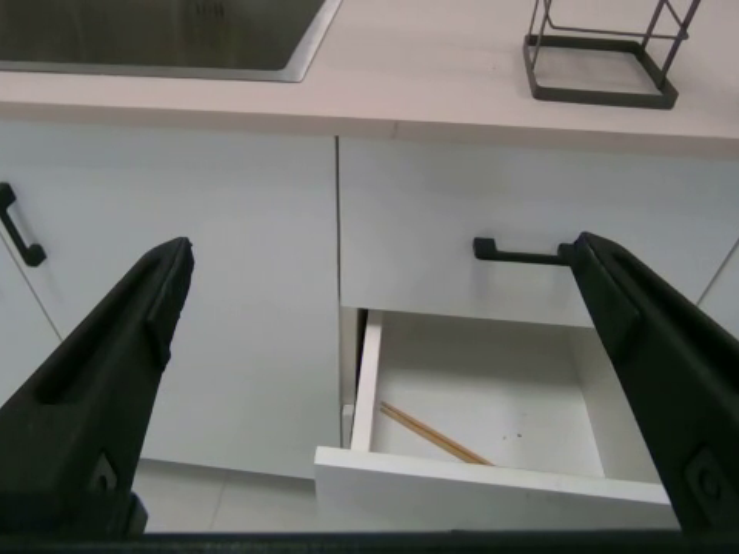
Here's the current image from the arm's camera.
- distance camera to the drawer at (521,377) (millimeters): 699
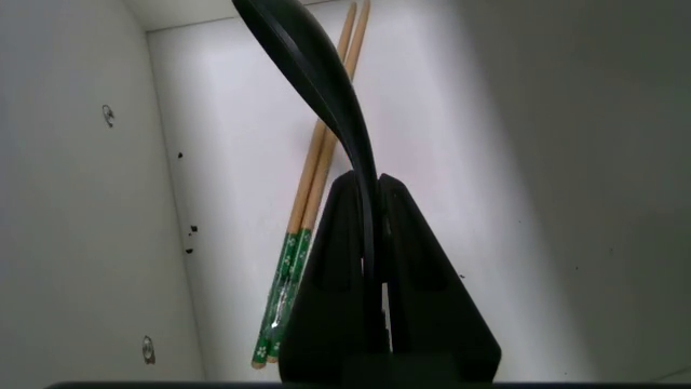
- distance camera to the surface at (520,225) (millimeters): 207
